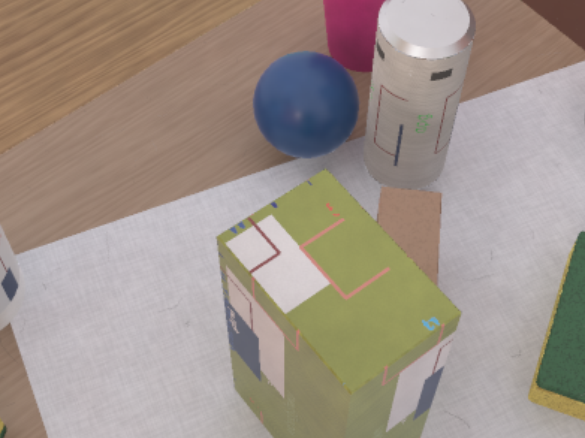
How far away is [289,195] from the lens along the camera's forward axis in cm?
43.1

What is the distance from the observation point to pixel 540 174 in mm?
642

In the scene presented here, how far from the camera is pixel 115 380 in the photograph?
22.26 inches

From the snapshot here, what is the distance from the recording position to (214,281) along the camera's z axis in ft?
1.965

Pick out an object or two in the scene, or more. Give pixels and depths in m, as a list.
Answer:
- box [332,335]: 0.396 m

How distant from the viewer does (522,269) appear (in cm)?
60.4

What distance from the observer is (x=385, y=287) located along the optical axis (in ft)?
1.336

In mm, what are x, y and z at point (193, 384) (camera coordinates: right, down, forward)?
(-55, 93, 564)

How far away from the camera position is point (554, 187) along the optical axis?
63.6 cm

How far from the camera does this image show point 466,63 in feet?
1.786
